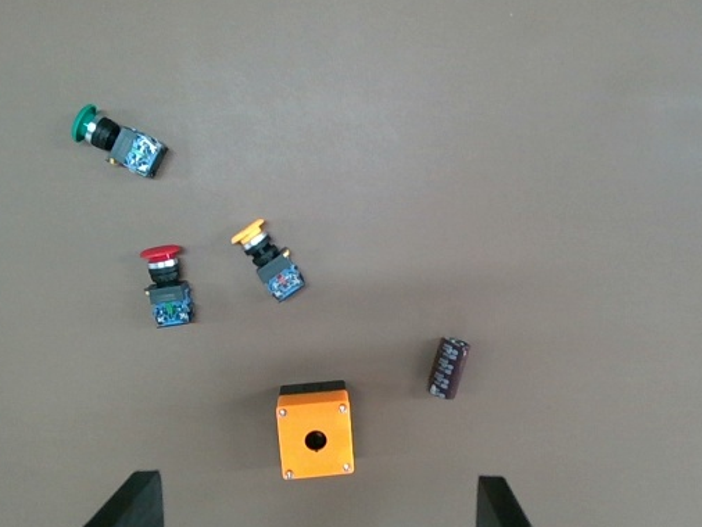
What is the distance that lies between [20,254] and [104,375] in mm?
147

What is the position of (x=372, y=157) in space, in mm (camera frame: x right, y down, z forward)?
(22, -107, 552)

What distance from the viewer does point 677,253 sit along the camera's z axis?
1.926 ft

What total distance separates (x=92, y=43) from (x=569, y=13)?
468 mm

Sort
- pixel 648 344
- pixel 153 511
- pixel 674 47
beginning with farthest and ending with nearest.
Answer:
pixel 648 344 → pixel 674 47 → pixel 153 511

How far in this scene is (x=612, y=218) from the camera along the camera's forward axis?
57.7cm

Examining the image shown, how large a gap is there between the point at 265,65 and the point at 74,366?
1.199 ft

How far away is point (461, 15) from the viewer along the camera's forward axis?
541 mm

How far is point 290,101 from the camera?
540 mm

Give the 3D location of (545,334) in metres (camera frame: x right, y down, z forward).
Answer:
(0.217, 0.080, 0.589)

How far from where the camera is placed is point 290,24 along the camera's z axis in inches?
20.91

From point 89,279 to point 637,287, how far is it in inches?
23.11

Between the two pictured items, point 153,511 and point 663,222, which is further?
point 663,222

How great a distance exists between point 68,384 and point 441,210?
1.420 feet

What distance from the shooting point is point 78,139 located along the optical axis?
51.1cm

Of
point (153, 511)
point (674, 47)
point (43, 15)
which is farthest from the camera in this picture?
point (674, 47)

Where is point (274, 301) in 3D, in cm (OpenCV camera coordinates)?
(-8.0, 4.1, 56.4)

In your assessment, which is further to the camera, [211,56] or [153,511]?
[211,56]

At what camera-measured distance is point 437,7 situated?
1.766 ft

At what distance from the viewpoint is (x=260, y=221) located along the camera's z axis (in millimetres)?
531

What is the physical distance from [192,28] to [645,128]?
1.551 ft

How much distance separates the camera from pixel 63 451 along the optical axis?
22.38 inches
